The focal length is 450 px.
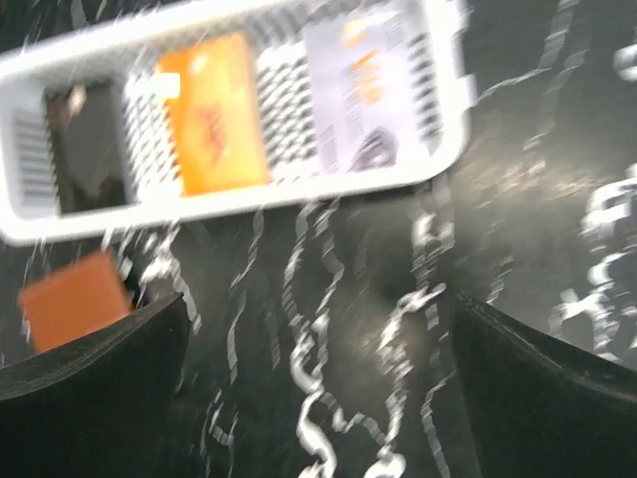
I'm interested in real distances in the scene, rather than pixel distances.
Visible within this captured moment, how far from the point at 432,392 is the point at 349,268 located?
83 mm

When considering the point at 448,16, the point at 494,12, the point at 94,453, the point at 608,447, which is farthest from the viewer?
the point at 494,12

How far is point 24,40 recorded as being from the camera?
1.026 feet

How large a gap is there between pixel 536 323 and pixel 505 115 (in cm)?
11.0

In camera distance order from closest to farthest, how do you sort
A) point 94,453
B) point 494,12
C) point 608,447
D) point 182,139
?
point 608,447
point 94,453
point 494,12
point 182,139

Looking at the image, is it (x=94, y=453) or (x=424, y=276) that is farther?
(x=424, y=276)

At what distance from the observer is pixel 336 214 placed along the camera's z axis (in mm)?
261

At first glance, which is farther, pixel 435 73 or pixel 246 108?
pixel 246 108

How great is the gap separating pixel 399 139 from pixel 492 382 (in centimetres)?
15.2

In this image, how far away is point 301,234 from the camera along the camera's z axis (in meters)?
0.267

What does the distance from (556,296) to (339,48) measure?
0.173m

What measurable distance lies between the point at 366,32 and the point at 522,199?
0.120 meters

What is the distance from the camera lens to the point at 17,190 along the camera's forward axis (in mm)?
278

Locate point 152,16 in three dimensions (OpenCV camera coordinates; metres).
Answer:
(-0.088, -0.118, 0.241)

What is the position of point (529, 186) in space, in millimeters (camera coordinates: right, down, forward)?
(110, -27, 234)

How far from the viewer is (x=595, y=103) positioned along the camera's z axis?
0.738 feet

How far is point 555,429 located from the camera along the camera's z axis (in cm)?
8.0

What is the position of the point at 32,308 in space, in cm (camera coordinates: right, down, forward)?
(-18.9, 4.6, 30.0)

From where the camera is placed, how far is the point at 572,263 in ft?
0.755

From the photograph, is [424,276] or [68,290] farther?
[68,290]

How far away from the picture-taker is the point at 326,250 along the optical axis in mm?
263

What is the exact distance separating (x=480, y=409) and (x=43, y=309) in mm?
286

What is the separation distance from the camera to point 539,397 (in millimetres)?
87
